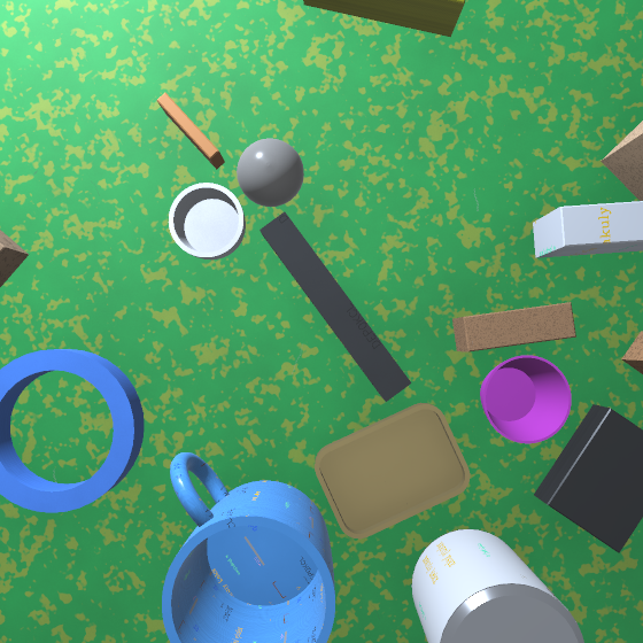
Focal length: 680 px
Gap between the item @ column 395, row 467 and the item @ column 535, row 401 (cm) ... 2.4
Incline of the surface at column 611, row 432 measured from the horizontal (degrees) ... 0
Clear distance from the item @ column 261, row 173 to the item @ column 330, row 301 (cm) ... 0.6
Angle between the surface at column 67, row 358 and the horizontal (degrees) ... 0
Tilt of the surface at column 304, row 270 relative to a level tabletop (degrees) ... 0
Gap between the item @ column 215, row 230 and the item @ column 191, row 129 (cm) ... 1.5
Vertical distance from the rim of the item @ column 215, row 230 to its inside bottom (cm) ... 2.5
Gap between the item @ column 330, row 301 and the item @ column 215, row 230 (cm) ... 1.0
